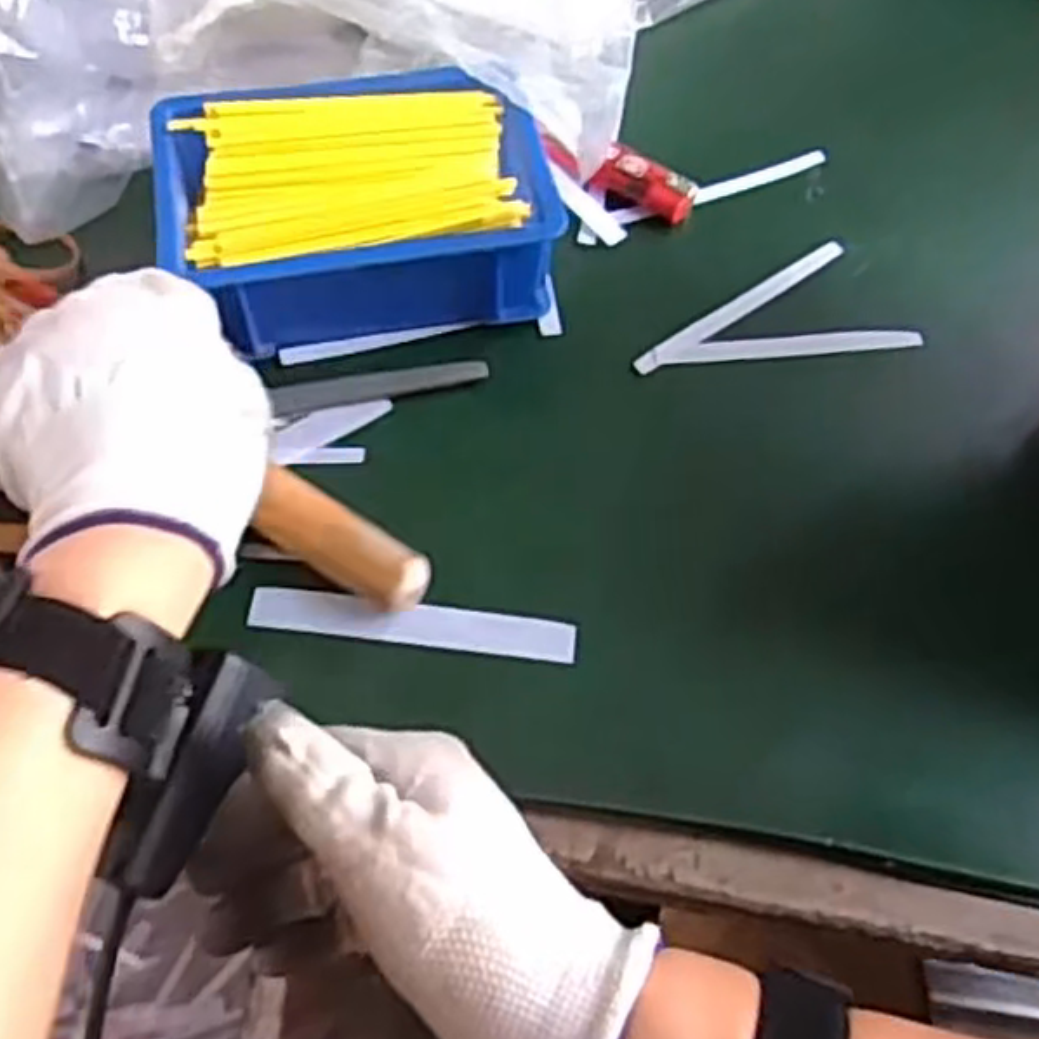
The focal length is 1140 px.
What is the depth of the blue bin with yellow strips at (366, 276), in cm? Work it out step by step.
Edge pixels: (154, 255), (565, 210)
Real size: about 15.9 cm
Apparent size = sqrt((565 - 154)^2 + (255 - 210)^2) = 413 px
Depth = focal length * real size / apparent size = 1140 * 15.9 / 413 = 43.9 cm
